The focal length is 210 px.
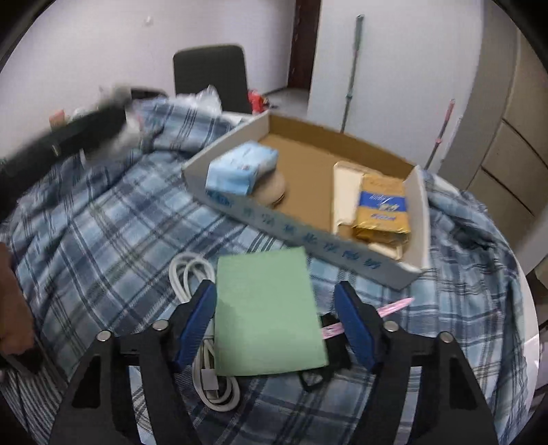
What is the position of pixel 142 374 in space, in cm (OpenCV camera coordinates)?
(-4.1, 4.6, 4.5)

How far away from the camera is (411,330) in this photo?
0.138 metres

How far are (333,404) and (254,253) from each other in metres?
0.132

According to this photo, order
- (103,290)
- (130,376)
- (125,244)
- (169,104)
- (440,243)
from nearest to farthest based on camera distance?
(130,376) < (103,290) < (125,244) < (440,243) < (169,104)

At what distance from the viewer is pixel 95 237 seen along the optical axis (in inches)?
6.93

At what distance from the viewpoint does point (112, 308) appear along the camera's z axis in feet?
0.434

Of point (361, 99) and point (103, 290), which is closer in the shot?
point (103, 290)

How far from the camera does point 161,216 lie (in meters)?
0.205

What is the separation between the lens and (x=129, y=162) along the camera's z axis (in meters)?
0.248

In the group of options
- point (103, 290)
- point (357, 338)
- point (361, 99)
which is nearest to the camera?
point (357, 338)

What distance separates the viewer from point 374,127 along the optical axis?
42.37 inches

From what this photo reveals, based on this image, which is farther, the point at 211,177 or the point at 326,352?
the point at 211,177

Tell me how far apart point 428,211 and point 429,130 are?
3.700 ft

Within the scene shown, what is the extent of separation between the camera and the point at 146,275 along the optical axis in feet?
0.520

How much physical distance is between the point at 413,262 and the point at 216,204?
0.636ft

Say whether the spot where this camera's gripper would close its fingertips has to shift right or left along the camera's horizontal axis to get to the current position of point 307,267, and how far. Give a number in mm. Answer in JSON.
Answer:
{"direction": "right", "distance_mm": 24}

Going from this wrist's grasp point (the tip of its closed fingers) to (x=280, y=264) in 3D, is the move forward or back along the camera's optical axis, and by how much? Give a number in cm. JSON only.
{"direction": "forward", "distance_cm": 2.8}

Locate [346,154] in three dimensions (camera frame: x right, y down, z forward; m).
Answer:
(0.108, -0.109, 0.285)

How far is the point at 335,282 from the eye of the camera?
0.170 meters

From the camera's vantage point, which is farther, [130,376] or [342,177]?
[342,177]

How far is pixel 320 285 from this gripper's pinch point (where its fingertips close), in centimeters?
5.5

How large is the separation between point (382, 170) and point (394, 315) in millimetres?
208

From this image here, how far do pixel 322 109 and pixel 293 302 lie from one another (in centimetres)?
134.1

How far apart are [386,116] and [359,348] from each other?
132.9cm

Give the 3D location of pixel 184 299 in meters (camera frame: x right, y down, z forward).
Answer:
(-0.062, 0.050, 0.134)

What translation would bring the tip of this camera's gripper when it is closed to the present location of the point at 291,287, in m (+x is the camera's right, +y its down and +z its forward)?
(0.012, 0.005, 0.016)

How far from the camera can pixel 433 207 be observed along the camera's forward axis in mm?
226
